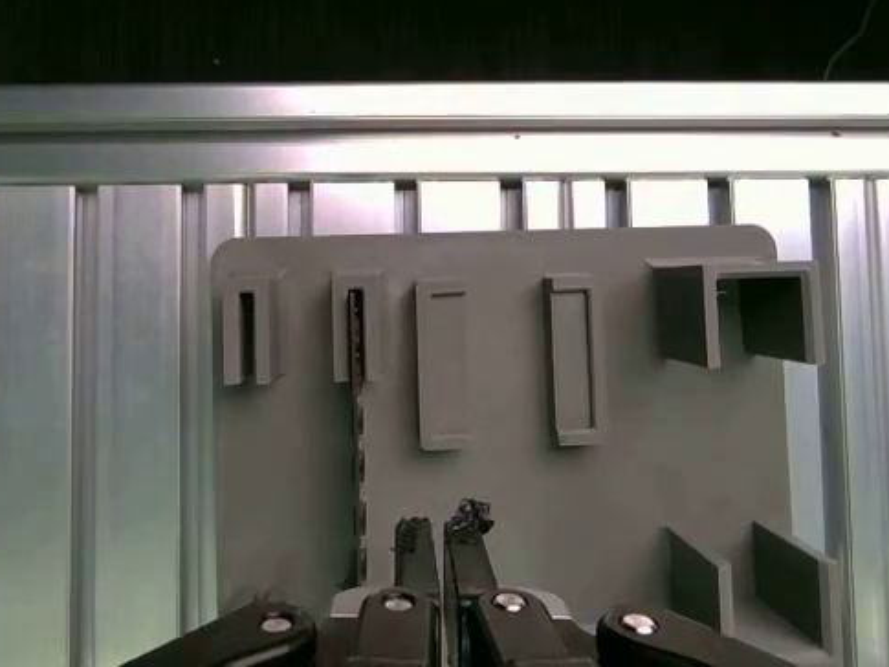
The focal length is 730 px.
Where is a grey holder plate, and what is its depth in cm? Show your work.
Location: (525, 391)
Endpoints: (219, 453), (785, 445)
Span in the image = √((785 - 219)² + (453 - 445)²) = 566 px
Real span ≈ 20.4 cm
Depth = focal length × real span / span in the image = 730 × 20.4 / 566 = 26.3 cm
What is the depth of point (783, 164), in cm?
27.4
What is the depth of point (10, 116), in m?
0.265
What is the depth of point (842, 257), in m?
0.274
